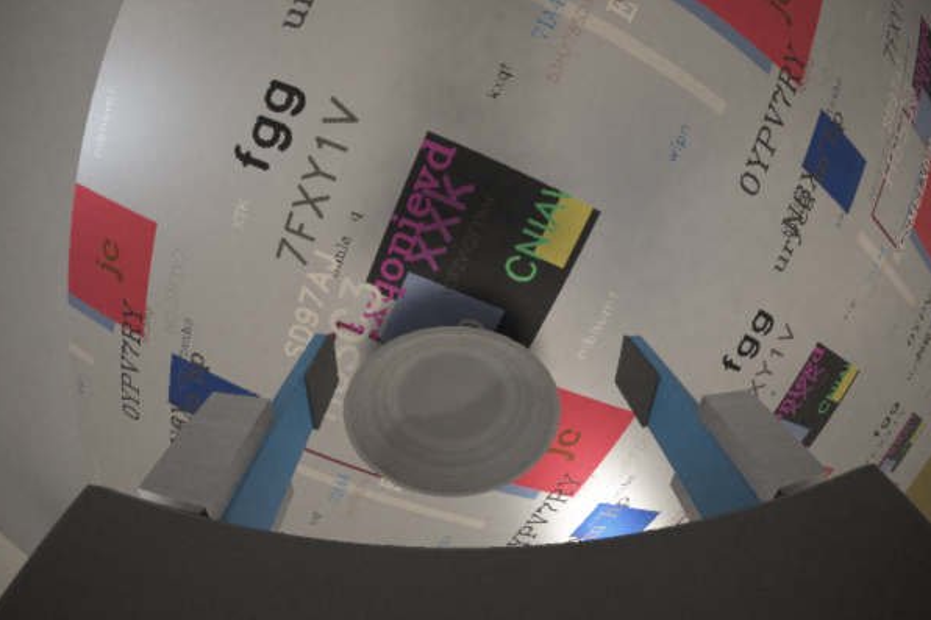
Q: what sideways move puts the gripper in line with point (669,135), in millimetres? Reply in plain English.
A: Compared with the fingertips, point (669,135) sits off to the side by 88 mm to the right.
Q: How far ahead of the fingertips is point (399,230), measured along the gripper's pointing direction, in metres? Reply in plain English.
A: Along the gripper's pointing direction, point (399,230) lies ahead of the fingertips by 0.060 m.
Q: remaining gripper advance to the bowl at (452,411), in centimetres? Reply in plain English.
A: In the pointing direction, the distance still to close between the jaws and the bowl at (452,411) is 5.6 cm.
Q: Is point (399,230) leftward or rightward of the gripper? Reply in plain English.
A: Horizontally, point (399,230) is offset from the gripper to the left.
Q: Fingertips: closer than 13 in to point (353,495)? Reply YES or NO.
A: YES
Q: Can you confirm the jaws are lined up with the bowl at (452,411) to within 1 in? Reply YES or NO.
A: NO
